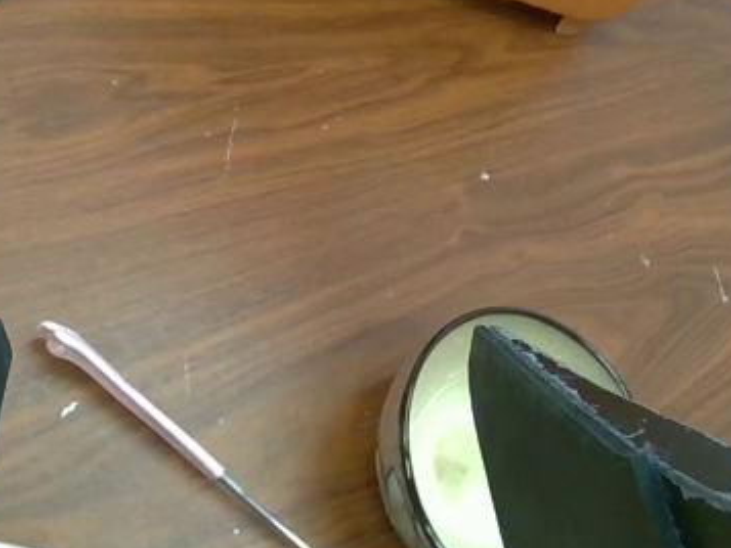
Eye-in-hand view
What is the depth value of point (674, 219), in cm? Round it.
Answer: Its depth is about 55 centimetres.
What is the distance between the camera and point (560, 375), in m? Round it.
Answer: It's about 0.12 metres away.
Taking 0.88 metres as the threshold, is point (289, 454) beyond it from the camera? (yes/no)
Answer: no
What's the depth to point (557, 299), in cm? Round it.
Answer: It's about 48 centimetres away.
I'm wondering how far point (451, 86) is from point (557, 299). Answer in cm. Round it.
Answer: Best guess: 15 centimetres.
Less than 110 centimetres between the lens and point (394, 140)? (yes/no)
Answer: yes
